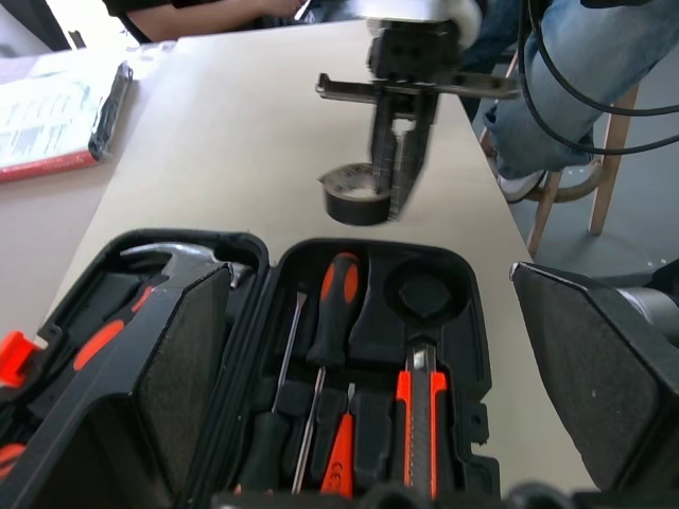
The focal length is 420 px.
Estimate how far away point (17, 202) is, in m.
0.387
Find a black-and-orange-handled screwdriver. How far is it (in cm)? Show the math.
Position in the image: (422, 386)
Opposite edges: (396, 420), (440, 422)
Size in the image = √((440 − 396)² + (422 − 420)²) = 44 px
Physical size ≈ 2.4 cm
Depth = focal length × physical size ÷ size in the image = 420 × 2.4 ÷ 44 = 22.9 cm
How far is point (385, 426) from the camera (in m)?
0.222
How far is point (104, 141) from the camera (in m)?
0.429
